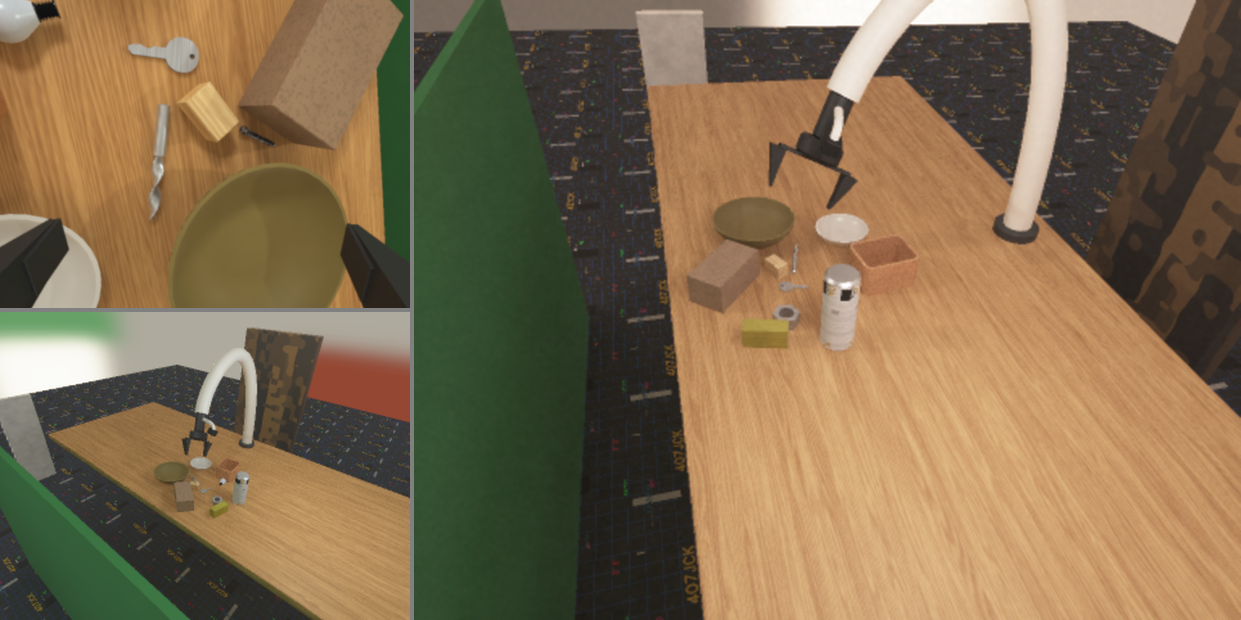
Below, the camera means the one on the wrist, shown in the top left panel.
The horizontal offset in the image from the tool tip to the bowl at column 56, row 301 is 11.1 cm left.
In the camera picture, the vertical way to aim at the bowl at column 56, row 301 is down.
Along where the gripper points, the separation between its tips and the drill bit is 10.9 cm.
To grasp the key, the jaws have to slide left.
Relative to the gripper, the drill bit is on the left.
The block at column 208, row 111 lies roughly 11.6 cm from the fingertips.
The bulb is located 15.9 cm from the end effector's fingertips.
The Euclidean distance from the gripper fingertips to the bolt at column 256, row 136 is 15.1 cm.
